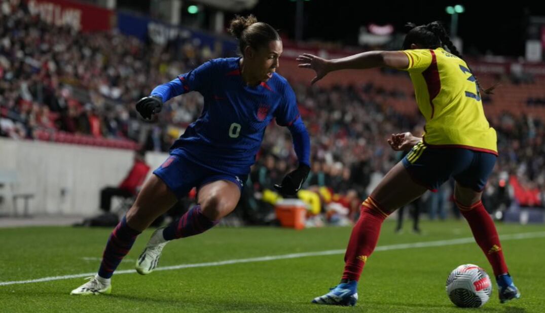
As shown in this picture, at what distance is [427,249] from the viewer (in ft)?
84.6

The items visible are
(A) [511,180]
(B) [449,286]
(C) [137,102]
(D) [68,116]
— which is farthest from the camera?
(A) [511,180]

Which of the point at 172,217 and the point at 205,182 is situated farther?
the point at 172,217

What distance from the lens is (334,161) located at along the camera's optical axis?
61531mm

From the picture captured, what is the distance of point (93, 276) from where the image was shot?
13727 millimetres

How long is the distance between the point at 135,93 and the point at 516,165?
2958cm

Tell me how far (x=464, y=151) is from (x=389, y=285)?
3.96 meters

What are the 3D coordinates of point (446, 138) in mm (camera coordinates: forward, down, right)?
(11531, -117, 1148)

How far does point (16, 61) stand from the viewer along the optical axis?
140ft

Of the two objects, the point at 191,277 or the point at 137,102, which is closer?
the point at 137,102

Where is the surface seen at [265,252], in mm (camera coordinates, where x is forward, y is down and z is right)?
(22547, 1243, -85)

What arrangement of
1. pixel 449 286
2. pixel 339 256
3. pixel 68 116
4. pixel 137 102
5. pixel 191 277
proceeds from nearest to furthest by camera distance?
pixel 137 102
pixel 449 286
pixel 191 277
pixel 339 256
pixel 68 116

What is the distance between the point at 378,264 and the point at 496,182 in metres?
38.0

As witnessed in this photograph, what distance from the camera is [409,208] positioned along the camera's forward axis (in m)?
52.8

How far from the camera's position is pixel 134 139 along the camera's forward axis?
157 ft

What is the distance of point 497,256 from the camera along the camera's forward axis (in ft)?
41.2

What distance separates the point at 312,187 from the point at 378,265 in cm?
2283

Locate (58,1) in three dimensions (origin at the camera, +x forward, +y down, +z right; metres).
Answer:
(63.31, -5.62, -7.77)

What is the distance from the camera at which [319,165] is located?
44687 millimetres

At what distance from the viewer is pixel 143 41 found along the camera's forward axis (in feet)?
233

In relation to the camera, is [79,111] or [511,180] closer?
[79,111]

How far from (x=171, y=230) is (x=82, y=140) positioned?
2934 centimetres

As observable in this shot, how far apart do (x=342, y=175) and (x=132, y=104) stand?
7.42 meters
